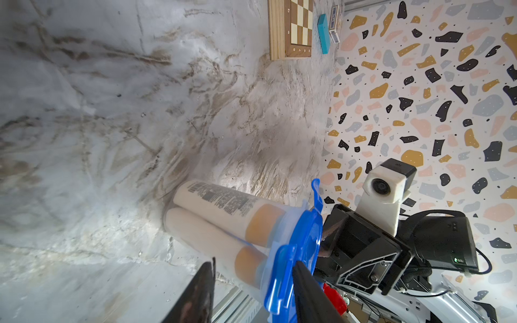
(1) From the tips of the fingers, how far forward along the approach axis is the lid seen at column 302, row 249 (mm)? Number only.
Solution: 20
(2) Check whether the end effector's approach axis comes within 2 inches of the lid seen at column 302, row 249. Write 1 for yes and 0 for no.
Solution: 1
